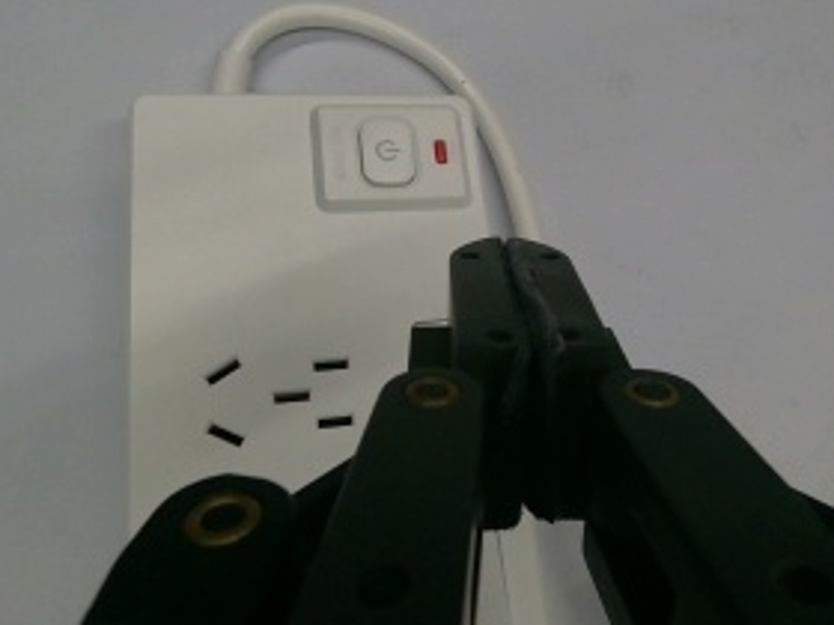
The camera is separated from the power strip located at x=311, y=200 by 16 cm.
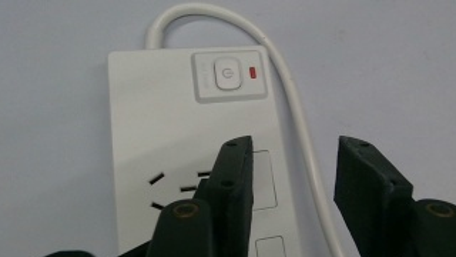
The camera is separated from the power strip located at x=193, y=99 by 16 cm.
